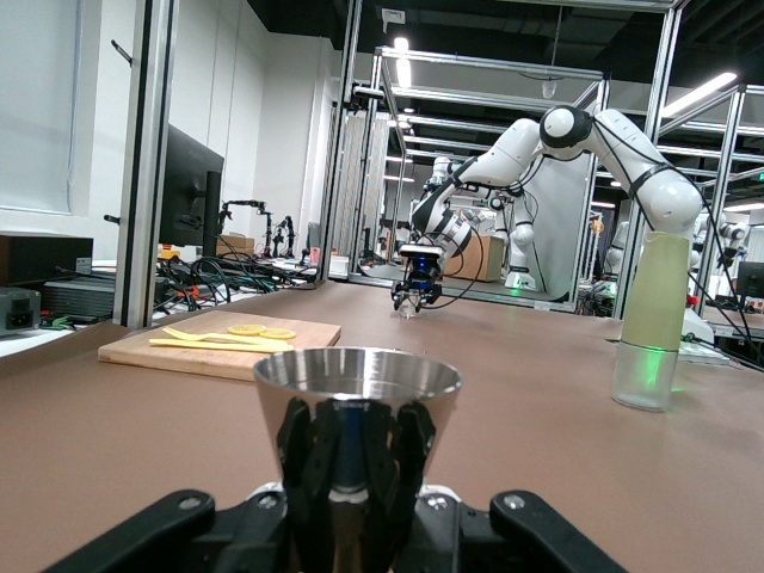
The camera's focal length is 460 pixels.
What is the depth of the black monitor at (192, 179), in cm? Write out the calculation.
Actual size ~ 30.9 cm
Opposite edges: (187, 244), (195, 141)
Apparent size = sqrt((195 - 187)**2 + (244 - 141)**2) = 103 px
Distance from the camera = focal length * actual size / apparent size = 460 * 30.9 / 103 = 138.0 cm
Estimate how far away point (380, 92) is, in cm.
180.4
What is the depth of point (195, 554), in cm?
9.9
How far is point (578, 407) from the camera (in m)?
0.587
